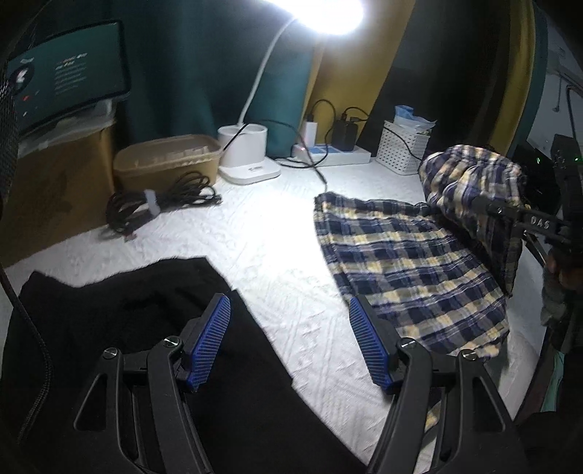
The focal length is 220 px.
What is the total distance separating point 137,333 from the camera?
4.75 inches

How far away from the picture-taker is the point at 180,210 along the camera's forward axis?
25.4cm

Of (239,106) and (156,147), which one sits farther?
(239,106)

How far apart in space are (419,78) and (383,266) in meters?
0.62

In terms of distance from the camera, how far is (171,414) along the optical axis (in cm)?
4.1

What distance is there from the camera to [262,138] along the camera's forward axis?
347 millimetres

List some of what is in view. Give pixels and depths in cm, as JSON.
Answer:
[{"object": "white basket", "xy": [405, 150], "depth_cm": 43.5}, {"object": "power strip", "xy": [335, 153], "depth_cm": 43.3}, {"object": "tan lidded box", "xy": [168, 160], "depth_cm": 23.9}, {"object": "black garment", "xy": [128, 321], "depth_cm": 12.4}]

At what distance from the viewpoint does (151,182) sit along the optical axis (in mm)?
232

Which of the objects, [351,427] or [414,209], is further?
[414,209]

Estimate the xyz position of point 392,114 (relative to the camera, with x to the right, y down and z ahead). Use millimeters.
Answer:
(253, -314, 436)

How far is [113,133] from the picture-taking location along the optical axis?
0.770ft

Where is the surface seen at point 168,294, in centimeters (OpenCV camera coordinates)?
(-8.9, 3.8, 14.4)

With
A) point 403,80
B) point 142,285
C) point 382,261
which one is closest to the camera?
point 142,285

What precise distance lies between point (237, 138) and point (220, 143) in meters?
0.03

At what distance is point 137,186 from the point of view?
0.736ft

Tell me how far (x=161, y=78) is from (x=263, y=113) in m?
0.18

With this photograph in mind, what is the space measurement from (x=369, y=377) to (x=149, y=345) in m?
0.16

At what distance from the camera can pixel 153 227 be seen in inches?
8.84
